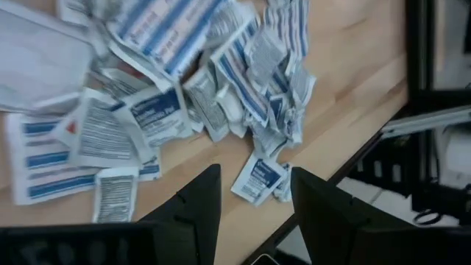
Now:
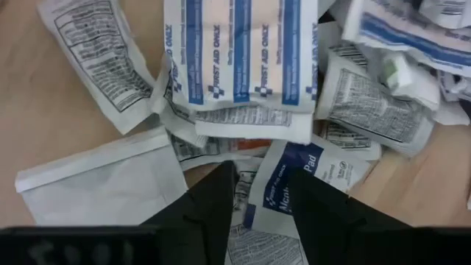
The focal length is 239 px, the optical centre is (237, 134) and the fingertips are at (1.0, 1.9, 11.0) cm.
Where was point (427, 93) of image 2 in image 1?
[233, 112]
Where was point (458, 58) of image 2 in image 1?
[254, 106]
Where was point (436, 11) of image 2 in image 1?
[252, 78]
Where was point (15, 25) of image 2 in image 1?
out of view
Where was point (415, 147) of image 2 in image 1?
[217, 137]
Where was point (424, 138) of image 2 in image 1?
[222, 135]
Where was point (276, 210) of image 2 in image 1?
[134, 116]
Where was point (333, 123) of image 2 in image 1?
[189, 97]
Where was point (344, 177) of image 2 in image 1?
[178, 129]
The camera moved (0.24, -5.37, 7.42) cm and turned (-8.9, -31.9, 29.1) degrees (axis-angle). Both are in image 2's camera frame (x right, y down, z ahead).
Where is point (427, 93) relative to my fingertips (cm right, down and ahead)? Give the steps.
In image 1: (233, 112)
Lens distortion: small
Corrected for the turn = (233, 112) rotated by (8.9, 31.9, -29.1) degrees = (352, 36)
Disparity in x = 352 - 427 = -75 px
Pixels from centre = 352 - 237 = 115 px
Depth = (focal length * move right - pixels from centre * move ahead) / disparity = (239 * 0.24 - 115 * 7.42) / (-75) = (57.36 - 853.3) / (-75) = -795.94 / (-75) = 10.6 cm
Right of the camera = (x - centre x) * depth / focal length = (427 - 237) * 10.6 / 239 = 8.4 cm
Down from the camera = (y - centre y) * depth / focal length = (93 - 134) * 10.6 / 239 = -1.8 cm
Offset = (right, down, depth) - fingertips = (8.4, -1.8, 10.6) - (1.0, 1.9, 11.0) = (7.4, -3.7, -0.4) cm
Would the fingertips close on that exact spot? no
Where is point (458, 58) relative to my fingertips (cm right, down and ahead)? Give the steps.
In image 1: (254, 106)
Lens distortion: small
Corrected for the turn = (254, 106) rotated by (8.9, 31.9, -29.1) degrees = (374, 13)
Disparity in x = 374 - 458 = -84 px
Pixels from centre = 374 - 237 = 137 px
Depth = (focal length * move right - pixels from centre * move ahead) / disparity = (239 * 0.24 - 137 * 7.42) / (-84) = (57.36 - 1016.54) / (-84) = -959.18 / (-84) = 11.4 cm
Right of the camera: about 10.7 cm
Down from the camera: about -3.7 cm
Offset = (right, down, depth) - fingertips = (10.7, -3.7, 11.4) - (1.0, 1.9, 11.0) = (9.7, -5.6, 0.4) cm
Would the fingertips close on that exact spot? no
